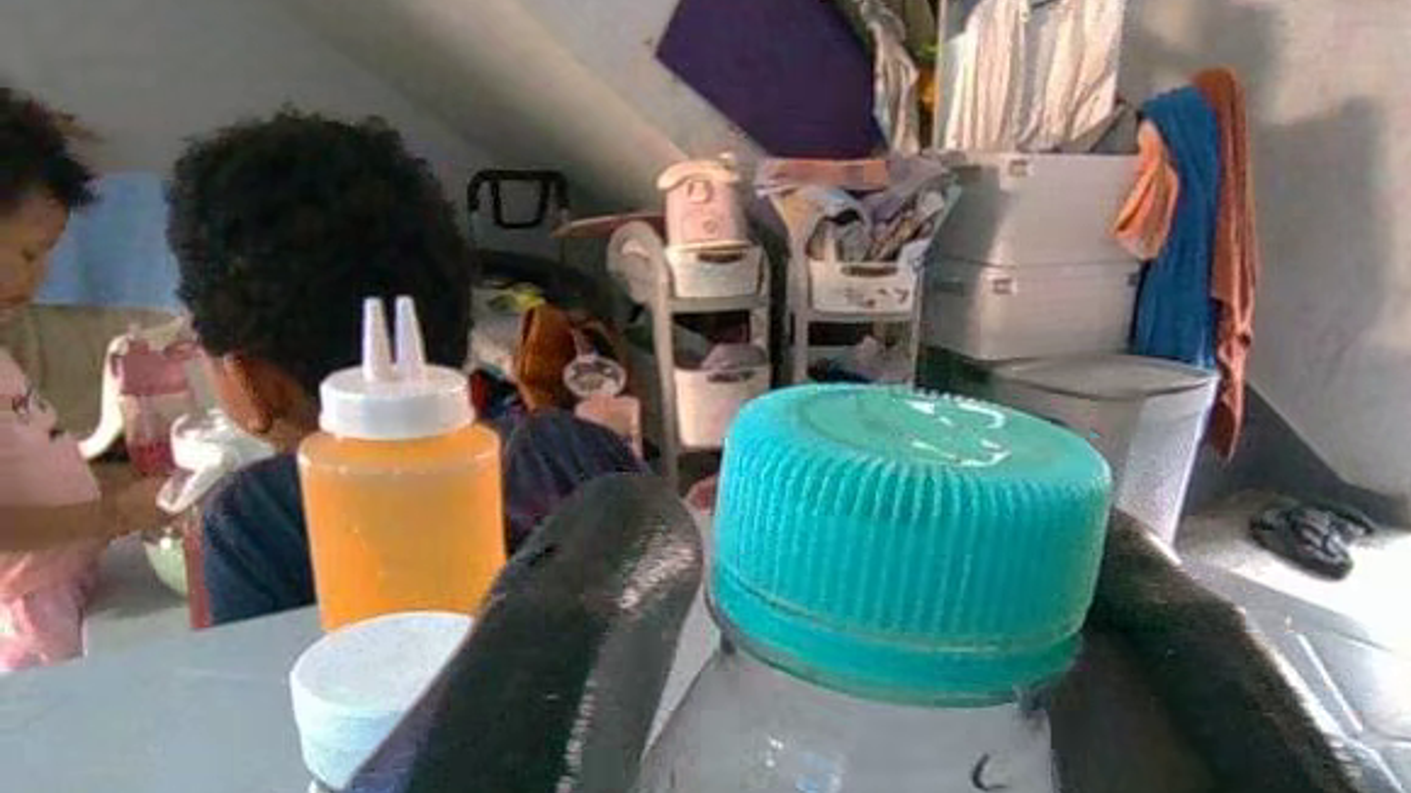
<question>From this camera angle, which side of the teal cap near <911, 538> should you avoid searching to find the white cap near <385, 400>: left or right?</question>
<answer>Right.</answer>
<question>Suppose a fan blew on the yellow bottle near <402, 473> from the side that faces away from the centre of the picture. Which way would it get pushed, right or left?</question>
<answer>Right.</answer>
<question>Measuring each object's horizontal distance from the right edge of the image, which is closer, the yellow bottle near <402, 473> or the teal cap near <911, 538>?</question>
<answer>The teal cap.</answer>
